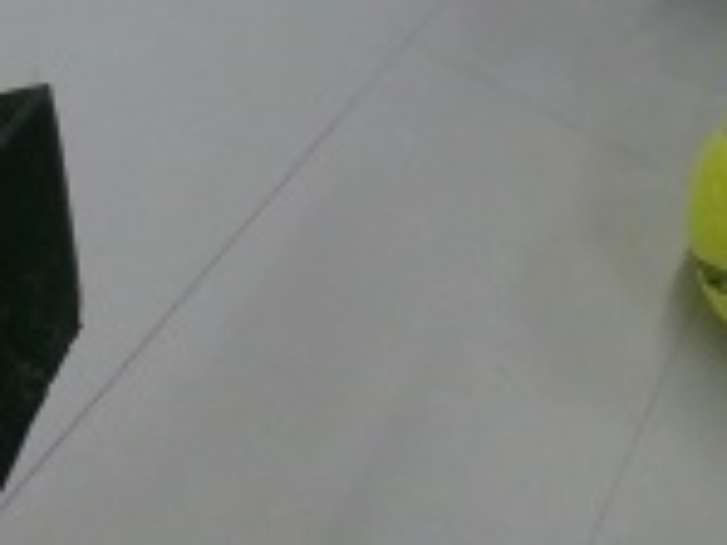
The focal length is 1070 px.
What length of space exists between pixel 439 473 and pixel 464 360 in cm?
2.6

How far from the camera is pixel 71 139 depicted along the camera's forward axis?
0.236 meters

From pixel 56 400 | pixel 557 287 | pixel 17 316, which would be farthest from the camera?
pixel 557 287

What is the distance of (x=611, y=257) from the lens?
240 mm

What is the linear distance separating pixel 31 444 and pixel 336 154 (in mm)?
94

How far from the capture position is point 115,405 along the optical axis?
20.0cm

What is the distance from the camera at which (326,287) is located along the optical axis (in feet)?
0.734

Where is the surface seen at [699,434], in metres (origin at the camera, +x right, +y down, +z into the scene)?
(0.069, 0.033, 0.216)

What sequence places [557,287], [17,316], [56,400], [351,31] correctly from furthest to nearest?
[351,31], [557,287], [56,400], [17,316]

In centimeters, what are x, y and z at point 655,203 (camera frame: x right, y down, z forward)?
(7.0, -1.6, 25.2)

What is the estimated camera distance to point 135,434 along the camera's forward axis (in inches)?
7.78

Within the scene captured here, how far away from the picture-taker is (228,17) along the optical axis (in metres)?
0.267

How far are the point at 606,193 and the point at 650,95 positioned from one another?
40 mm

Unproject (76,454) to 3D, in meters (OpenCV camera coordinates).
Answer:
(-0.051, 0.033, 0.194)

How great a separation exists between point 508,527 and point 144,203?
0.101 meters

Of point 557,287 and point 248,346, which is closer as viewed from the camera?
point 248,346

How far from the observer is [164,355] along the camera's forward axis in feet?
0.682

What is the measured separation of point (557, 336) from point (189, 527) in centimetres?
8.6

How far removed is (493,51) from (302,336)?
0.103 meters

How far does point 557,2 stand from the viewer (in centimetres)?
29.2

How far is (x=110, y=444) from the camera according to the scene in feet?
0.642

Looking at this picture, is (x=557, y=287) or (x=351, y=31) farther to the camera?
(x=351, y=31)
